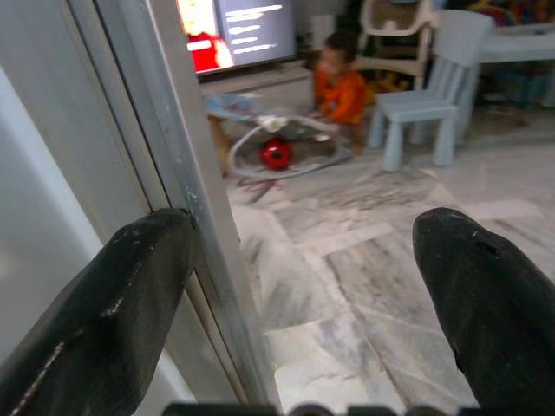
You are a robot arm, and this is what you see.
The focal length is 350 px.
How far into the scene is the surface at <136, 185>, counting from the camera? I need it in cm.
I'd estimate 9.6 cm.
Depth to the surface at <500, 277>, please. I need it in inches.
2.6 in.
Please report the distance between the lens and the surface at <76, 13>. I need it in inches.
3.0 in from the camera.
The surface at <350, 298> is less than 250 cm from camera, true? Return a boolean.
True
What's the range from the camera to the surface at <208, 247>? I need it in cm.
Roughly 10.2 cm from the viewpoint.
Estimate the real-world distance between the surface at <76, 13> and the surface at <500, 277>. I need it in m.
~0.102 m
